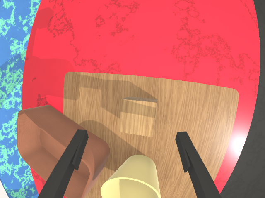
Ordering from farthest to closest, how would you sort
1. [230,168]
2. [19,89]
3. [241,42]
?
[19,89] → [230,168] → [241,42]

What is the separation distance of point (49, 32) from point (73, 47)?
102 millimetres

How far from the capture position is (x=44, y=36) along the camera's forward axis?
0.261m

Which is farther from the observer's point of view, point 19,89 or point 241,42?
point 19,89

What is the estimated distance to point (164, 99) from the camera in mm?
215

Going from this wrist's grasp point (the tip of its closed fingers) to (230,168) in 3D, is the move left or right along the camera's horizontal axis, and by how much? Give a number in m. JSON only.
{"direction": "right", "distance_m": 0.204}

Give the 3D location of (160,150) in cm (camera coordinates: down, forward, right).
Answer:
(9.4, 22.4, 5.0)

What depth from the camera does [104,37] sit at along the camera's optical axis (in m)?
0.227

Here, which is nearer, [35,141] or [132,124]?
[132,124]

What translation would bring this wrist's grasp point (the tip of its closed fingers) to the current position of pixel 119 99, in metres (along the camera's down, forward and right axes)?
(-0.040, 0.093, -0.022)

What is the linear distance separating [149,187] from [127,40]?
268 millimetres

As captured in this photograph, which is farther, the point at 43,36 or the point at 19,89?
the point at 19,89

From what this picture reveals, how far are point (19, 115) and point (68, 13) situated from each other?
0.248m

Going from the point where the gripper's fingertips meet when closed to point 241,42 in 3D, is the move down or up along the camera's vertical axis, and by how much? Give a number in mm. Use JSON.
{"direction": "up", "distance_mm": 145}

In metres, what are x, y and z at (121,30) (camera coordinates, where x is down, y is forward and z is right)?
(-0.124, 0.220, -0.020)

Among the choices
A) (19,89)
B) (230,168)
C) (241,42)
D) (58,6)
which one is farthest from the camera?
(19,89)

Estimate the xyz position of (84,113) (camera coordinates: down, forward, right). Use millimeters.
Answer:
(28, 249, -94)

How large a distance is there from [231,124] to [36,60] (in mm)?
458

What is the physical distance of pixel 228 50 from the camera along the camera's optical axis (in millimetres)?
182

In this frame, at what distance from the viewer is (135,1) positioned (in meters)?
0.208

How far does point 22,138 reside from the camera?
22.4cm

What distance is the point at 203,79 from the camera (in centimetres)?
19.8

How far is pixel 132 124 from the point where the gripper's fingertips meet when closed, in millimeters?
43

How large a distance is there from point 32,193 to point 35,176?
10.80 inches

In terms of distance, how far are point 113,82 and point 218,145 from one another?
22.5 cm

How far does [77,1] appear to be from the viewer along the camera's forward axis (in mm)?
233

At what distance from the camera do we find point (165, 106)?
0.708 ft
